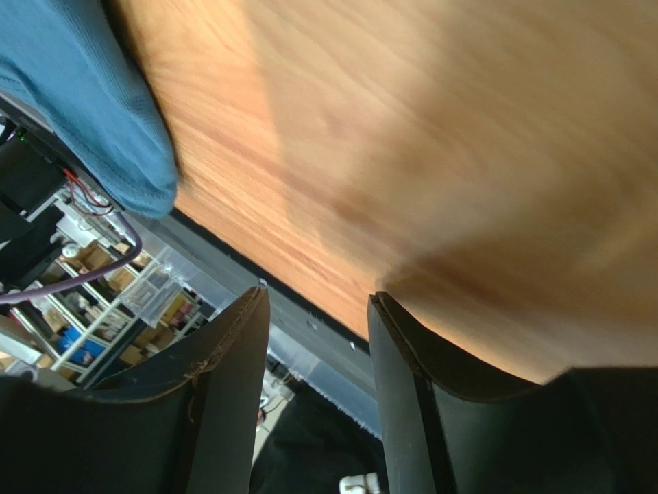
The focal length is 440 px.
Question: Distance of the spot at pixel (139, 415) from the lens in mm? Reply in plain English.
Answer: It's 48 millimeters away.

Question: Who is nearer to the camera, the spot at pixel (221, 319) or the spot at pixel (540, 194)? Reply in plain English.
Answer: It's the spot at pixel (540, 194).

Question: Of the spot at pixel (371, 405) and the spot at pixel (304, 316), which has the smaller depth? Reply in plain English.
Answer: The spot at pixel (304, 316), by the look of it.

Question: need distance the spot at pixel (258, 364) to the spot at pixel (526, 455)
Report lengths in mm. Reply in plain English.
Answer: About 95 millimeters apart.

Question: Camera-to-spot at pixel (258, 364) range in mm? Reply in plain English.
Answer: The depth is 129 millimeters.

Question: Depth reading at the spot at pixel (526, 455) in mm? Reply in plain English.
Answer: The depth is 44 millimeters.

